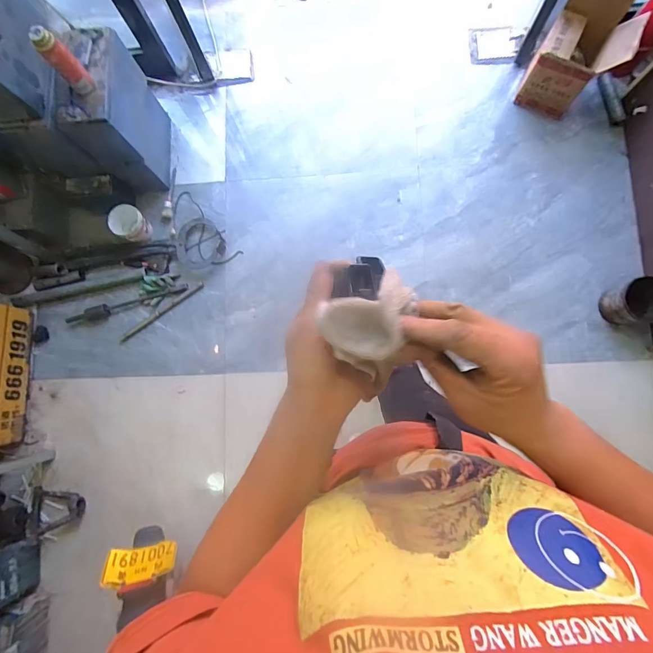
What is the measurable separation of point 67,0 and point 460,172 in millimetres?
1706

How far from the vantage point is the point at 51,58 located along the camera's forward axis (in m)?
0.927

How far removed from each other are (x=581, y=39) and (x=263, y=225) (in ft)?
4.110

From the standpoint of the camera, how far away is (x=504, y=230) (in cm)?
142.0

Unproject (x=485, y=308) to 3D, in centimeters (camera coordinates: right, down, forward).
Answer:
(60.7, -6.8, 140.1)

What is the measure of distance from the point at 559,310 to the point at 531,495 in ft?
4.496

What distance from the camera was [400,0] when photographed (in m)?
1.542

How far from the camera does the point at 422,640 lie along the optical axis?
180mm

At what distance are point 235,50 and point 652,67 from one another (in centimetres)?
155.2

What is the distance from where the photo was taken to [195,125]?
1.698m

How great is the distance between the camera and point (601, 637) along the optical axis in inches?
6.60

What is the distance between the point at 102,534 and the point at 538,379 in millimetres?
1641

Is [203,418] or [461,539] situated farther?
[203,418]

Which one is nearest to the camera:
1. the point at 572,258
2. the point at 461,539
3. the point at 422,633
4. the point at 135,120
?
the point at 422,633

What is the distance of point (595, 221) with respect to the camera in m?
1.393

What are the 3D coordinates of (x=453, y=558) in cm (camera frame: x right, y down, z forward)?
(7.4, 13.5, 21.4)

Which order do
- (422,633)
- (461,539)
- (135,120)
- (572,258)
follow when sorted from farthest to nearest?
(572,258)
(135,120)
(461,539)
(422,633)

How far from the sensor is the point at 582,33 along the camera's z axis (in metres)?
1.198

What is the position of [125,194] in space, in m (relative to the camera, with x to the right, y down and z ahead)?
(-0.777, -0.508, 1.413)

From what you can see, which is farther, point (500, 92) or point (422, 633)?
point (500, 92)

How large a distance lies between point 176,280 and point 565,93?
1.576m

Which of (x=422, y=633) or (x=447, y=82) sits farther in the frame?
(x=447, y=82)

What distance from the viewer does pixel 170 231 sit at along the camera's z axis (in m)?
1.457
